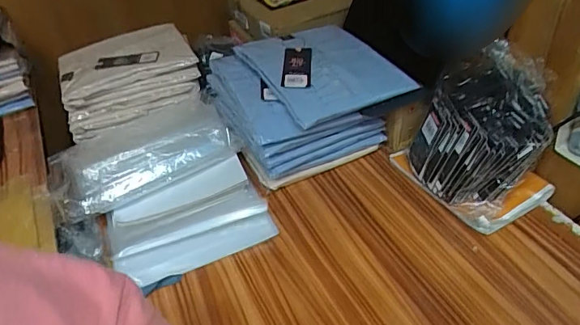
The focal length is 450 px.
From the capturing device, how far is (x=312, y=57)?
2.480 ft

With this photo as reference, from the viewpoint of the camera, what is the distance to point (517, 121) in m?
0.59

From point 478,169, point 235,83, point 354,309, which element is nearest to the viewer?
point 354,309

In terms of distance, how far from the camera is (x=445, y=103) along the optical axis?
25.62 inches

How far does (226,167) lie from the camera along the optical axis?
74.4 cm

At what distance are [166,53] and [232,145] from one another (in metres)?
0.28

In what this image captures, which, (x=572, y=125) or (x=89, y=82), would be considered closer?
(x=572, y=125)

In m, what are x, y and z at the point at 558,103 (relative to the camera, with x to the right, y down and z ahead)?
(0.369, -0.081, 0.618)

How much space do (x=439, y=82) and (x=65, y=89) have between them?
671mm

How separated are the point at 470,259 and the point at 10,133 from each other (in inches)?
35.77

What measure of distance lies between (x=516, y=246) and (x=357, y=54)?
0.39 meters

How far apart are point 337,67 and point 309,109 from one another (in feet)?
0.41

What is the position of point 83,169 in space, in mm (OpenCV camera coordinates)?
(-321, 11, 697)

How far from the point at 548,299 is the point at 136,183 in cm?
58.3

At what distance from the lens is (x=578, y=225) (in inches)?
24.58

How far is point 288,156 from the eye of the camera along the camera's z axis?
702 mm

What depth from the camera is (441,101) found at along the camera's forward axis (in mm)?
660

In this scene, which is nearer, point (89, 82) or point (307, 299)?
point (307, 299)

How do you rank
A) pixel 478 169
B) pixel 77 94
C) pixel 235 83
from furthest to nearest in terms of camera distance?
1. pixel 77 94
2. pixel 235 83
3. pixel 478 169

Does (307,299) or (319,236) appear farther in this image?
(319,236)

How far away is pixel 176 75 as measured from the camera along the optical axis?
2.896ft

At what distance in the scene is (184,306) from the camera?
58.2cm

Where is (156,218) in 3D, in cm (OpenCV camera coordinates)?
(-20.4, 8.6, 68.6)
